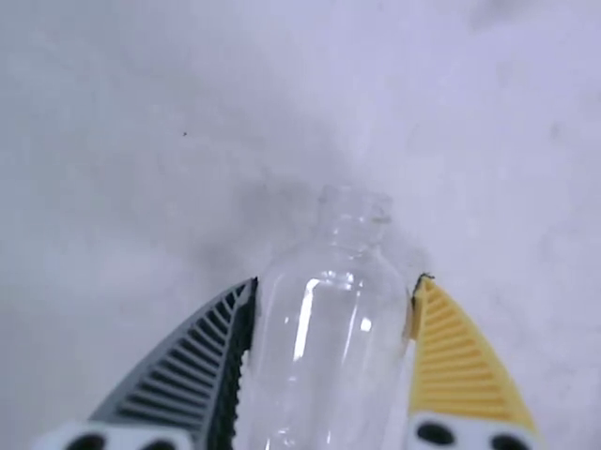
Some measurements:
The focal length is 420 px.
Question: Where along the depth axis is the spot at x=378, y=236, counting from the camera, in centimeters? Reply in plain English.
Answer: I'd say 12.8 cm.

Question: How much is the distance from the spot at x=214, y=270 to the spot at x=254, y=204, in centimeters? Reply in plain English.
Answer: I'd say 2.5 cm.

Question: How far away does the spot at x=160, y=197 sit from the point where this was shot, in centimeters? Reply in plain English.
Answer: Somewhere near 13.0 cm.

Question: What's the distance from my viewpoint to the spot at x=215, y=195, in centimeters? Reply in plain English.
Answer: 13.0 cm, roughly.

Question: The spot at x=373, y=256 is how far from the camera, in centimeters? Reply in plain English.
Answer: 12.6 cm from the camera.

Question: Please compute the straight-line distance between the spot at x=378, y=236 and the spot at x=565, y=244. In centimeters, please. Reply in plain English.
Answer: It's about 6.0 cm.

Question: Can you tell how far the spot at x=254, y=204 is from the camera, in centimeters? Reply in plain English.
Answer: 13.0 cm.

